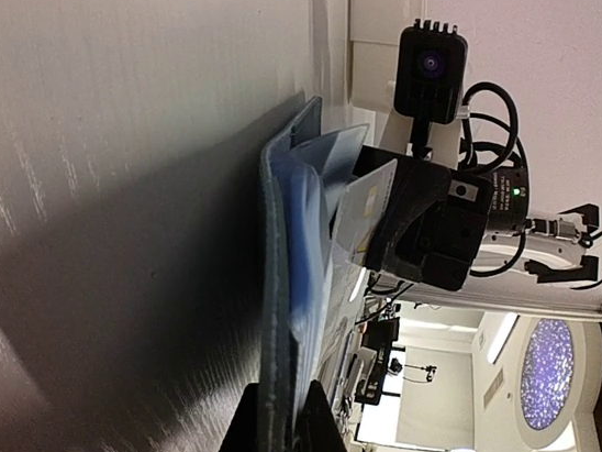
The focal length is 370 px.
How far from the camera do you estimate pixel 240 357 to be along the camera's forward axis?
5.13 inches

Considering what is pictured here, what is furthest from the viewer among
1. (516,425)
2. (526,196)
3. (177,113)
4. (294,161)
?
(516,425)

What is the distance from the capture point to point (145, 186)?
6.5 centimetres

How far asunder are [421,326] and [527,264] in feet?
17.425

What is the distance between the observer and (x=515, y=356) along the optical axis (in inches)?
138.40

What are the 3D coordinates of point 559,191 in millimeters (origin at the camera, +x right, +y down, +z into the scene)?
(586, -69, 708)

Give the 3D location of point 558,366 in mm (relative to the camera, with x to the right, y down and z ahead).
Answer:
(2181, 1208, 2512)

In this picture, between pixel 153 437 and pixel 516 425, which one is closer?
pixel 153 437

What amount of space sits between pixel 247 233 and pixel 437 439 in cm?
513.5

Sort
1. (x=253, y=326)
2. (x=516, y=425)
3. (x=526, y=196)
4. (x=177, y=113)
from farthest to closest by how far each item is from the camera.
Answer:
(x=516, y=425) > (x=526, y=196) > (x=253, y=326) > (x=177, y=113)

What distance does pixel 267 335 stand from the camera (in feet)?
0.256

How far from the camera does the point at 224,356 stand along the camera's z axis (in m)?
0.115

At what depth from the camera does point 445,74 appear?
0.571ft

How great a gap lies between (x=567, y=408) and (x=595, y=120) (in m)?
2.672

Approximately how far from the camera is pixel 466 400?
4.397m

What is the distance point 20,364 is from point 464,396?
548.3 centimetres

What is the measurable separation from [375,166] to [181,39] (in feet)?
0.440

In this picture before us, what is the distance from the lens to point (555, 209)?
731 mm

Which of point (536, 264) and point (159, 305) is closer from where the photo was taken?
point (159, 305)

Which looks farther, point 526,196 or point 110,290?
point 526,196

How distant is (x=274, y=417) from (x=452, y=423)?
525.2 cm

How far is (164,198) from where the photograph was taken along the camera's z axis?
72 millimetres

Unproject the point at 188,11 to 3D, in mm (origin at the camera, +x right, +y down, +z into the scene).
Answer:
(-23, -44, 66)
